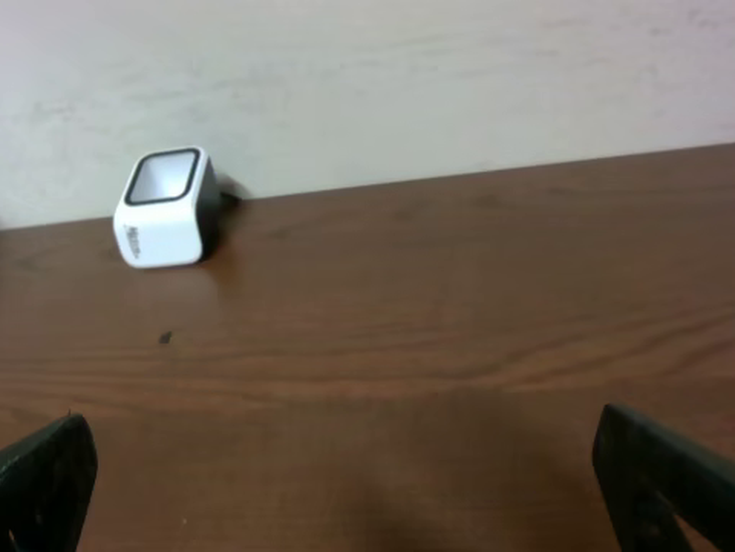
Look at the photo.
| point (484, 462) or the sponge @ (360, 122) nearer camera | sponge not visible |
| wall position in the image | (463, 77) |
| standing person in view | NO |
